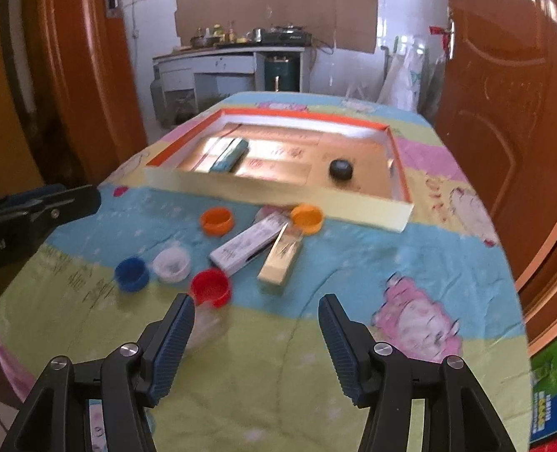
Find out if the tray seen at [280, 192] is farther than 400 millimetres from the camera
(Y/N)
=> N
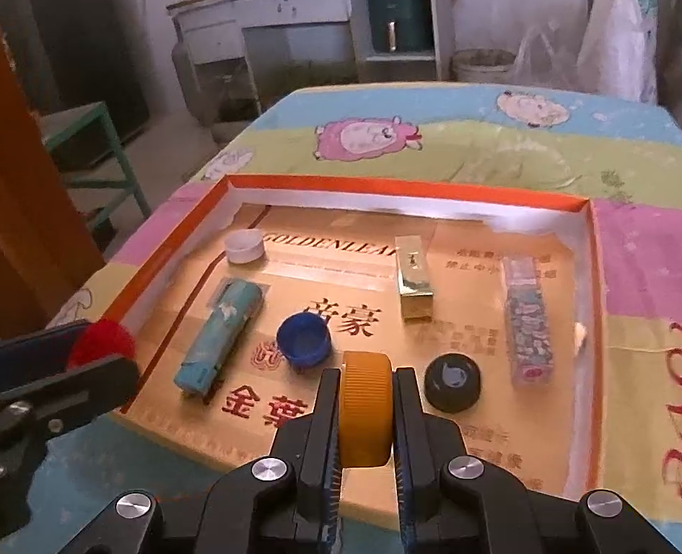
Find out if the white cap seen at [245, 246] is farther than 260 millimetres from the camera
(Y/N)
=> Y
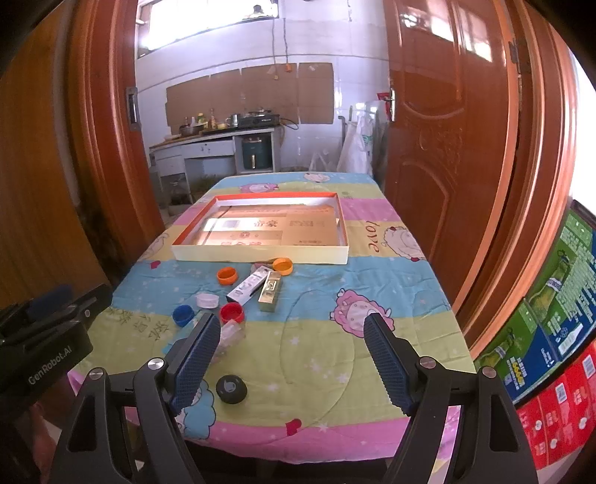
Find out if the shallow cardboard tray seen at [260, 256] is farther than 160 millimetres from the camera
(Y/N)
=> Y
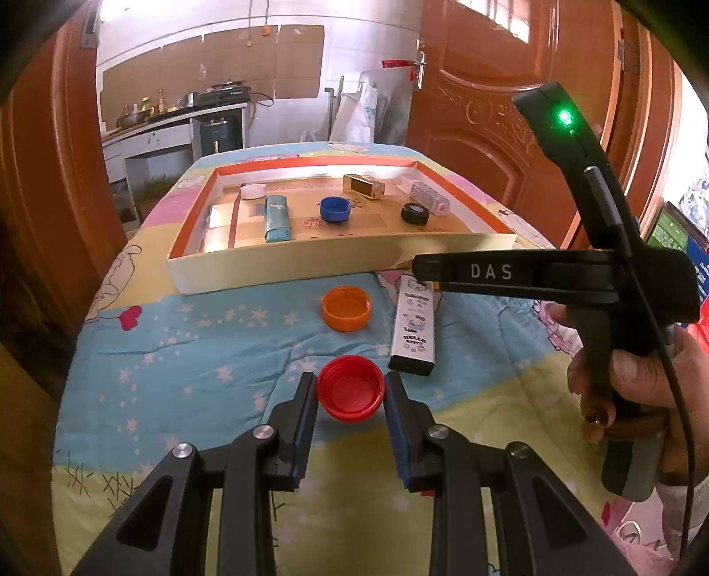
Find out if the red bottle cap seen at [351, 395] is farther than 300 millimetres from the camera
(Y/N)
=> N
